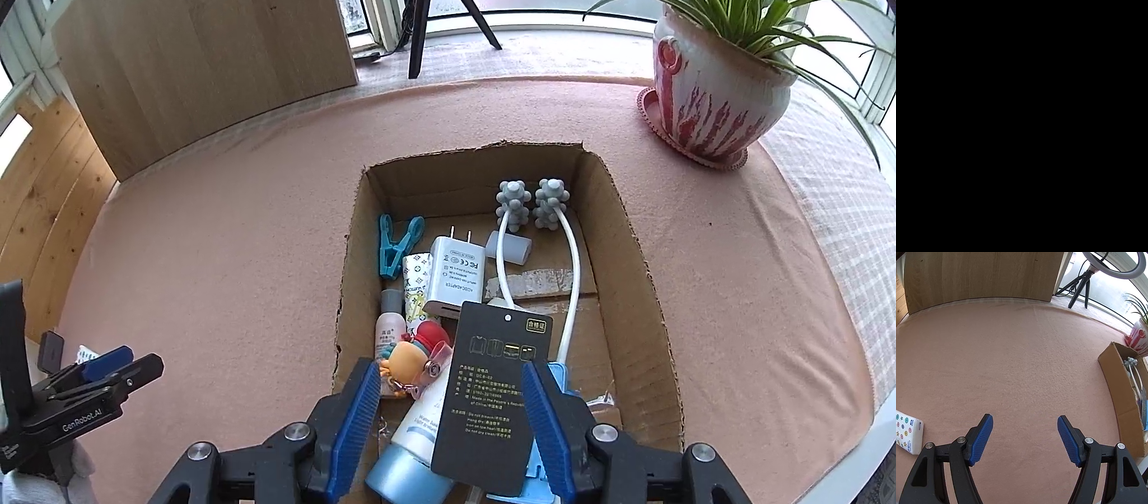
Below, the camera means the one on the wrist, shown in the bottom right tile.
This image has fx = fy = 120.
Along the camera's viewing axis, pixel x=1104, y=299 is 459 mm out.
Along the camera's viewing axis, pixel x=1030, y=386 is 187 mm out.
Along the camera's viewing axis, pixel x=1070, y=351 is 243 mm out.
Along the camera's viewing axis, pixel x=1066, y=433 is 85 mm out.
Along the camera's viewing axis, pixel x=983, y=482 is 107 mm out.
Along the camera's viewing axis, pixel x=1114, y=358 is 194 mm out.
